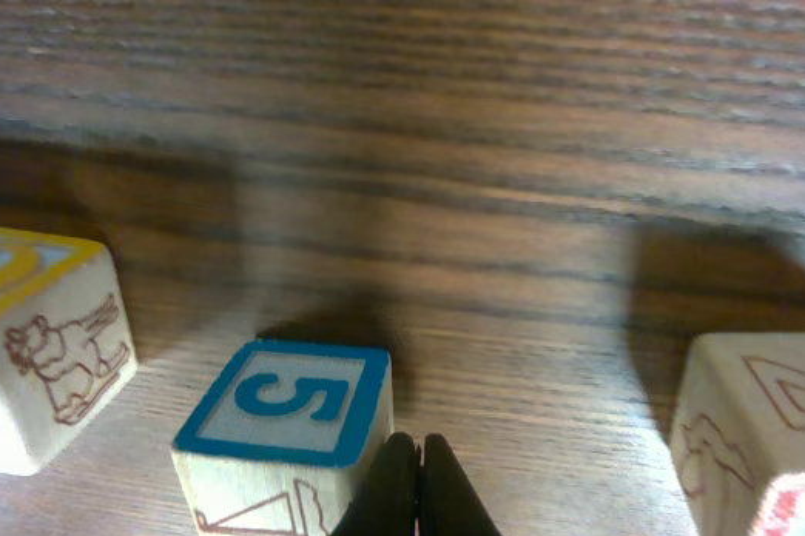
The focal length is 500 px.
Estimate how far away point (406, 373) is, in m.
0.101
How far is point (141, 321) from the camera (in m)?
0.104
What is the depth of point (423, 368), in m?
0.100
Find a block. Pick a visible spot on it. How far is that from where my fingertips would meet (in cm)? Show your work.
Where the fingertips would meet: pixel (413, 459), depth ≈ 9.5 cm
Block: pixel (30, 351), depth ≈ 8.1 cm
Forward = object depth − fingertip depth = 8.1 − 9.5 = -1.4 cm
Right of the fingertips ≈ -6.3 cm
Down from the fingertips ≈ -2.2 cm
Total distance = √(forward² + right² + down²) = √((-1.4)² + (-6.3)² + (-2.2)²) = 6.8 cm
